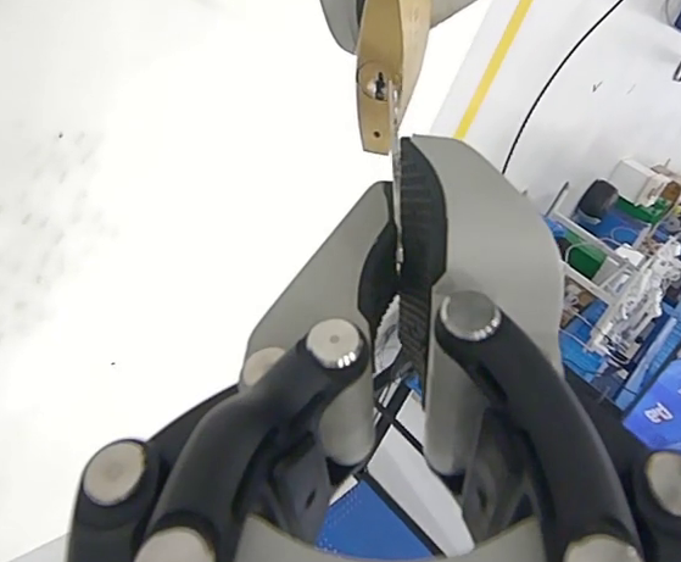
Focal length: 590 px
(1) The spot at column 642, row 267 is how far from the camera in m?
Solution: 2.96
(2) What distance is the spot at column 674, row 142 from the camera at in m?
Solution: 5.40
(3) How far away does the spot at column 624, row 338 sit from the point where this was shot in m?
Solution: 3.30
